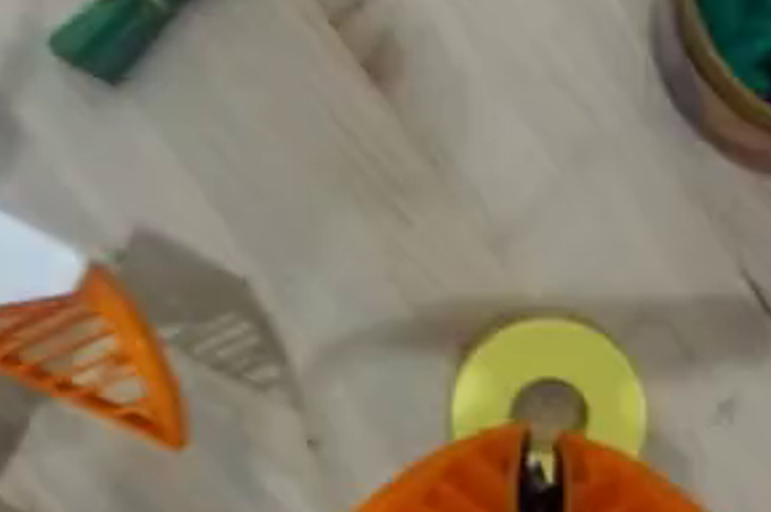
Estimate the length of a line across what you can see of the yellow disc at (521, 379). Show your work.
True size: about 8.4 cm
Edges: (456, 373), (642, 390)
Apparent size = sqrt((642 - 456)^2 + (390 - 373)^2) = 187 px
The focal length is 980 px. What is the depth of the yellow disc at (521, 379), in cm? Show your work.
Depth = focal length * true size / apparent size = 980 * 8.4 / 187 = 44.0 cm
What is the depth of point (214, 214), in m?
0.433
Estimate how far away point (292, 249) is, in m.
0.438
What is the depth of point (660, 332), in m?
0.455
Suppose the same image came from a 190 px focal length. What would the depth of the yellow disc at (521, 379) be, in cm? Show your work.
Depth = focal length * true size / apparent size = 190 * 8.4 / 187 = 8.5 cm
